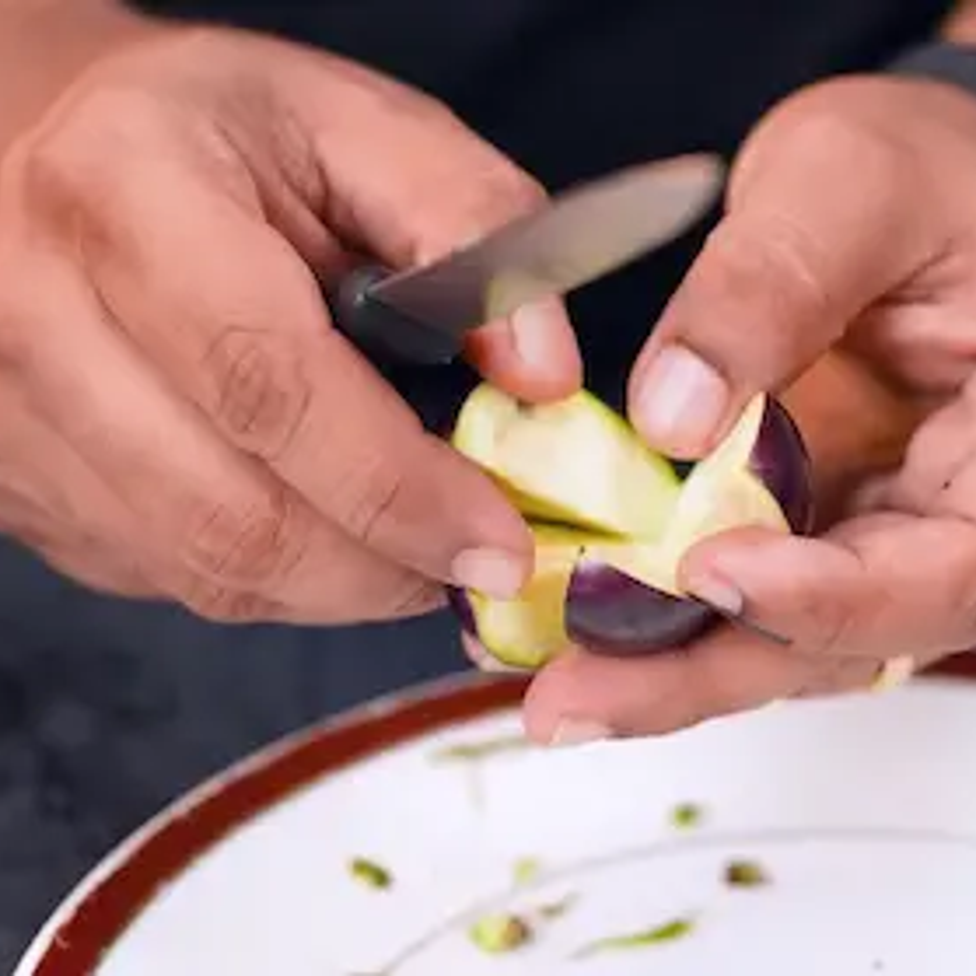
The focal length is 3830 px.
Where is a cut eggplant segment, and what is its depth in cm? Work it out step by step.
Position in the image: (617, 519)
Endpoints: (453, 592), (806, 463)
Size in pixels = √((806 − 453)² + (592 − 463)²) = 376 px
True size ≈ 7.2 cm
Distance = focal length × true size / size in pixels = 3830 × 7.2 / 376 = 73.3 cm
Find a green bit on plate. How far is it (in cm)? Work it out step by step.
Position in the image: (638, 939)
Endpoints: (575, 953), (690, 925)
Size in pixels = √((690 − 575)² + (953 − 925)²) = 118 px
True size ≈ 2.4 cm
Distance = focal length × true size / size in pixels = 3830 × 2.4 / 118 = 77.9 cm
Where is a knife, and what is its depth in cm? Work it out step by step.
Position in the image: (522, 260)
Endpoints: (348, 337), (722, 173)
Size in pixels = √((722 − 348)² + (337 − 173)²) = 408 px
True size ≈ 7.4 cm
Distance = focal length × true size / size in pixels = 3830 × 7.4 / 408 = 69.5 cm
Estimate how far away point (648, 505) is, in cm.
73.5
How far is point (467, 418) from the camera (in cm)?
74.1
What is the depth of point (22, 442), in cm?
79.2
